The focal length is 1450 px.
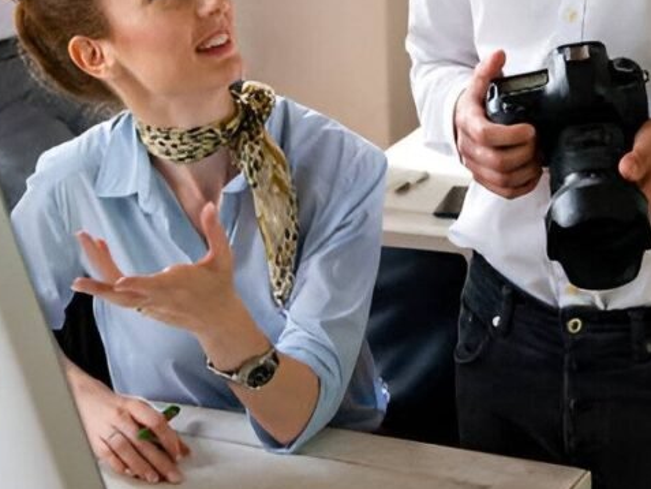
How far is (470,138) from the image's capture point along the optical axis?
1.38 m

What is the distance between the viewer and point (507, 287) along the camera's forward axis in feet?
5.05

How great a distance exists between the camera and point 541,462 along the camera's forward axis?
1502 mm

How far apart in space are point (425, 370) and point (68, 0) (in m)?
0.65

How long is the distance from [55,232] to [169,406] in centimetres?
25

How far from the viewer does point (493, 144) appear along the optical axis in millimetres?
1337

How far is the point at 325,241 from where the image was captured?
160cm

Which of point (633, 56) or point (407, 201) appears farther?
point (407, 201)

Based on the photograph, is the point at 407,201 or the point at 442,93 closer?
the point at 442,93

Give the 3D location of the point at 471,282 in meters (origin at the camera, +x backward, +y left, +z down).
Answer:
(-1.62, -0.16, 0.04)

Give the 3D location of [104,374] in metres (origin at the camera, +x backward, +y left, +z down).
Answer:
(-1.87, 0.28, 0.17)

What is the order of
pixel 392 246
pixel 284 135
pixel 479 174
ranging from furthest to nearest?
pixel 392 246, pixel 284 135, pixel 479 174

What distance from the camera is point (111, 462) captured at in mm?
1441

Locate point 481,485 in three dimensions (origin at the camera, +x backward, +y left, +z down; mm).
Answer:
(-1367, -146, 226)

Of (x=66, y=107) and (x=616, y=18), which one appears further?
(x=66, y=107)

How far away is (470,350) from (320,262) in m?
0.19

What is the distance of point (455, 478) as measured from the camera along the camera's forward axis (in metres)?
1.38

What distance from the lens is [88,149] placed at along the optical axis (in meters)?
1.65

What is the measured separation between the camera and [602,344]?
4.77 feet

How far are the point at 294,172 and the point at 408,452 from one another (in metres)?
0.36

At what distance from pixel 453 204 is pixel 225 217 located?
0.82 metres

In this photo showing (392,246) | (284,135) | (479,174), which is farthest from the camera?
(392,246)

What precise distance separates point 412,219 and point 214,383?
754 millimetres
